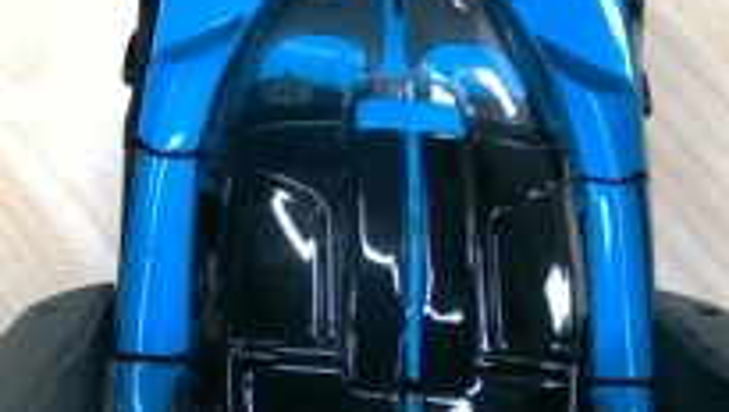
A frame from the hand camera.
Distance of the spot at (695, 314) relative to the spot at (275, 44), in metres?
The distance is about 0.055m.
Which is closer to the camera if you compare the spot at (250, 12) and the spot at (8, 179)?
The spot at (250, 12) is closest.
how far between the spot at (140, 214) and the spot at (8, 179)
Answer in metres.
roughly 0.068m
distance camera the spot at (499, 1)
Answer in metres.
The depth is 0.092m.
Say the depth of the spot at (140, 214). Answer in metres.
Roughly 0.078m.
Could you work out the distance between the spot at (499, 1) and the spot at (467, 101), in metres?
I get 0.015m.
